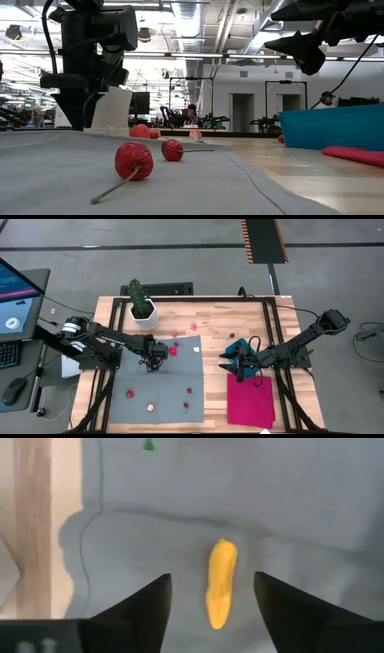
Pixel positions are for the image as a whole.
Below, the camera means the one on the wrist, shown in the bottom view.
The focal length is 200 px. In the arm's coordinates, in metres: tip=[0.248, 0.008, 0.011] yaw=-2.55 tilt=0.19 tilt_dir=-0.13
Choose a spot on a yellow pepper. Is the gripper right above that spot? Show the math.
Yellow pepper: at (220, 583)
Going straight down, the gripper lands at: (212, 573)
Offset right in the image ≈ 0.005 m
Offset up in the image ≈ -0.006 m
Image right, in the arm's axes = (cos(yaw), sin(yaw)) = (cos(-2.55), sin(-2.55)) = (-0.830, -0.558)
Image up, in the arm's axes = (-sin(yaw), cos(yaw)) = (0.558, -0.830)
Move = offset right × image right + offset up × image up = 0.005 × (-0.830, -0.558) + (-0.006) × (0.558, -0.830) = (-0.007, 0.002) m
Goal = tip + move = (0.248, 0.008) + (-0.007, 0.002) = (0.241, 0.010) m
Length of the move = √((-0.007)² + 0.002²) = 0.007 m
Lined up (within 0.02 m)? 0.007 < 0.02, so yes
